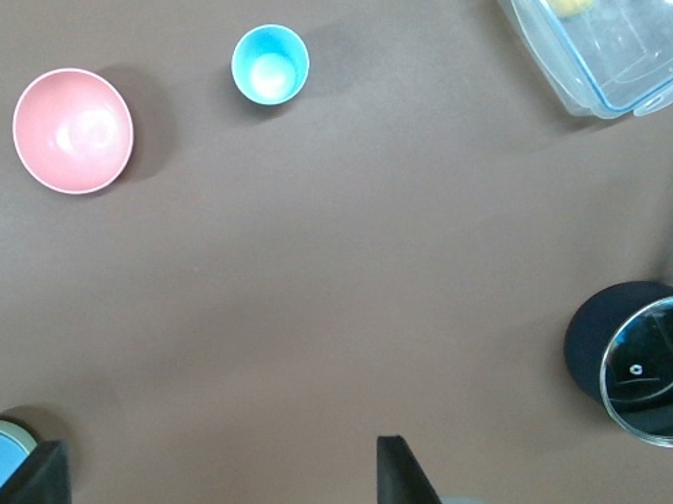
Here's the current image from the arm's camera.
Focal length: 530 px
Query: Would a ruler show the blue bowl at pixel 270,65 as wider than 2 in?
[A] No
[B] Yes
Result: [B] Yes
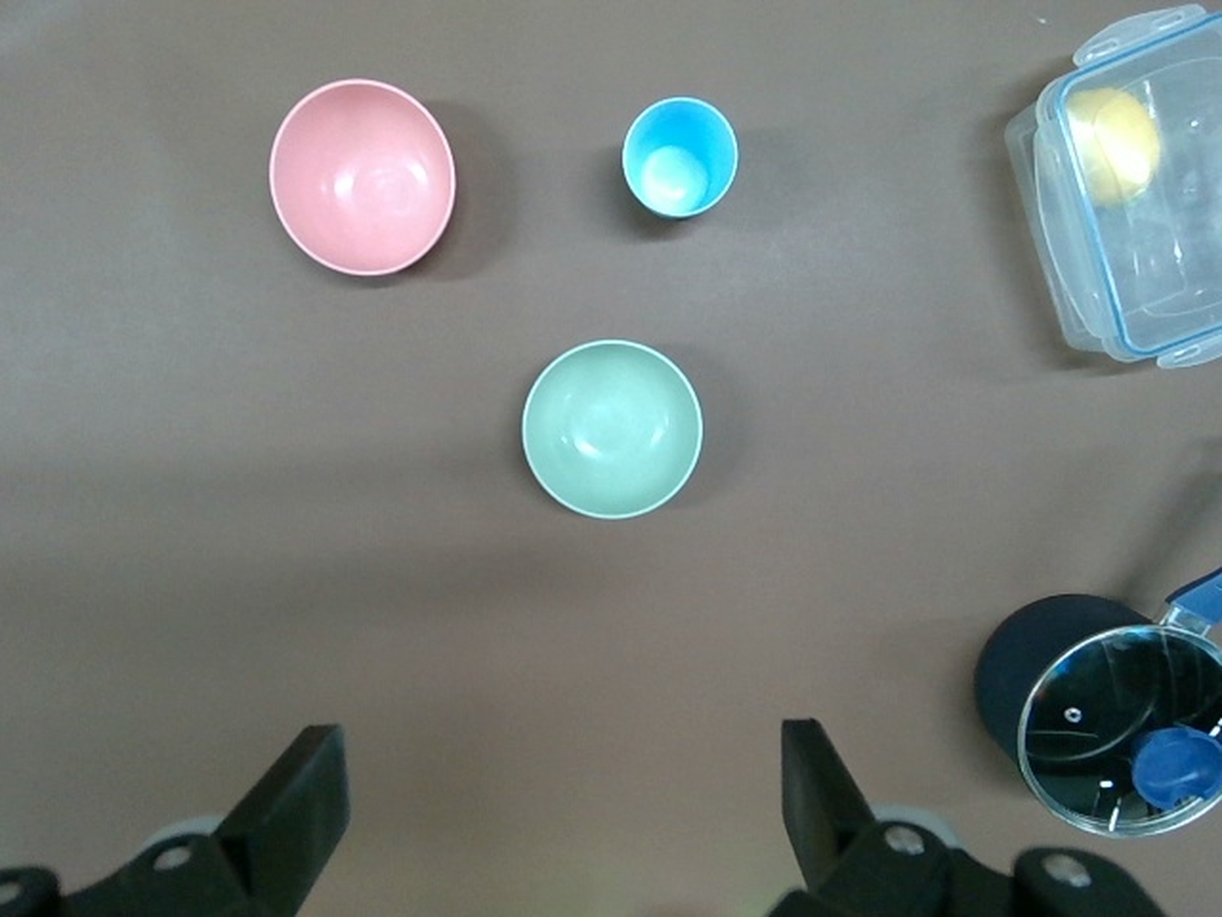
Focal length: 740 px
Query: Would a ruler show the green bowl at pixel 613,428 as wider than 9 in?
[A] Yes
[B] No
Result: [B] No
